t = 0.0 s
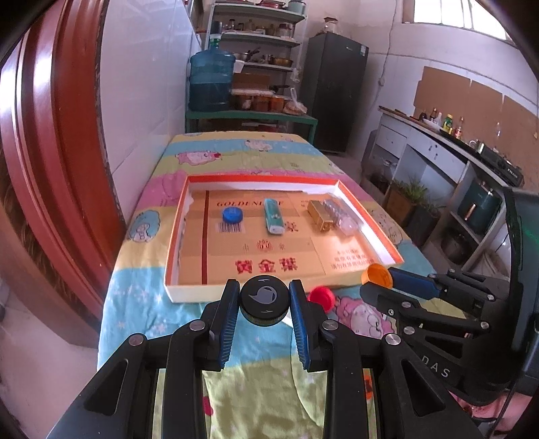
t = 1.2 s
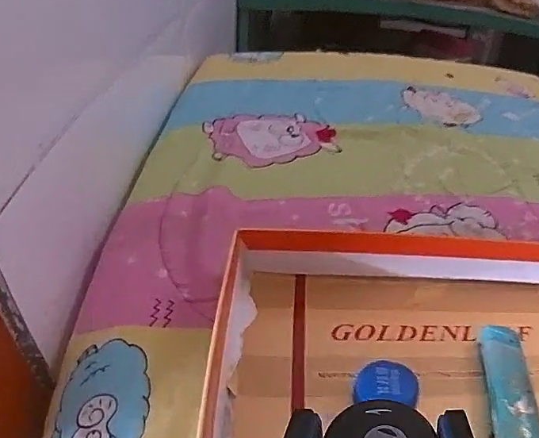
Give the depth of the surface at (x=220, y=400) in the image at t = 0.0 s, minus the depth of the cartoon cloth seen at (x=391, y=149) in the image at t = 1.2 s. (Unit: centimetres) -29.0
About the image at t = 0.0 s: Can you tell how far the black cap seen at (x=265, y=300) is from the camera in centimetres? 11.0
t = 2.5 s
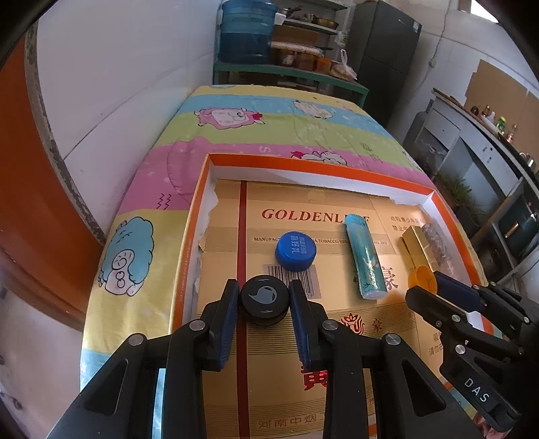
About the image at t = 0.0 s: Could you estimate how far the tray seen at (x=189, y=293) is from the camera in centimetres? 18.7
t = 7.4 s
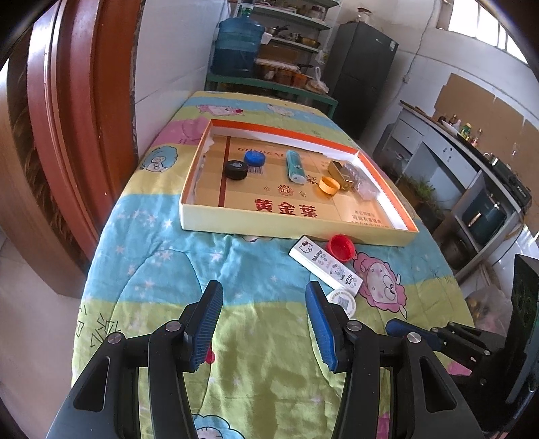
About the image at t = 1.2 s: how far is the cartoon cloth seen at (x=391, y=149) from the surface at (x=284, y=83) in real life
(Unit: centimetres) 19.1
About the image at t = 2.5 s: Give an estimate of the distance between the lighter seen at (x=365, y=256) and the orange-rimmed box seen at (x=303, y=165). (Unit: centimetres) 10.7
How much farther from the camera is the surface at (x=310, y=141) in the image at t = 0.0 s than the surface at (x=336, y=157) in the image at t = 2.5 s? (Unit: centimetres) 100.6
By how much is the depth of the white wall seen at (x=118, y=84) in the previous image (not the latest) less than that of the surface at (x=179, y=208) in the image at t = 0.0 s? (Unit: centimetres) 13.0
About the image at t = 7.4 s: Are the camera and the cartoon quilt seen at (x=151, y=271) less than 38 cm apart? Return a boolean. true
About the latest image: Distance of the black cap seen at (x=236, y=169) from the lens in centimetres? 24.3
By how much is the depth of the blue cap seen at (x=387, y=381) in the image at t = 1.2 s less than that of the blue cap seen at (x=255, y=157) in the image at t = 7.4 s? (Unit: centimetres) 7.4
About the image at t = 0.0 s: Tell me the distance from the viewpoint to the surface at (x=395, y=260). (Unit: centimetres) 25.8
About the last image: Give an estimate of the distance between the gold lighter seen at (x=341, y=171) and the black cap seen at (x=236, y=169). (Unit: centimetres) 17.0
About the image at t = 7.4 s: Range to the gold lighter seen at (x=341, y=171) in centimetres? 30.7
